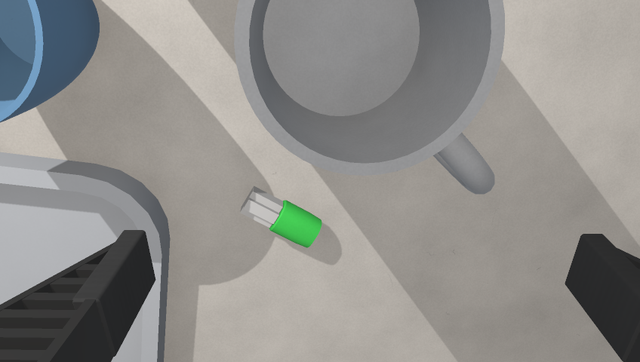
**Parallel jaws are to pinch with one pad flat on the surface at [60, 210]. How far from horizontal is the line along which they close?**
roughly 90°

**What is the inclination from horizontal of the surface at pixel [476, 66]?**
roughly 90°

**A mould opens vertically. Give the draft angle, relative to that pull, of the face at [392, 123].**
roughly 1°

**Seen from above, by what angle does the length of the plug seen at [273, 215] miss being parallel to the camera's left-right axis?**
roughly 32°

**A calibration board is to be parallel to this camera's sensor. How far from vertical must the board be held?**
roughly 69°

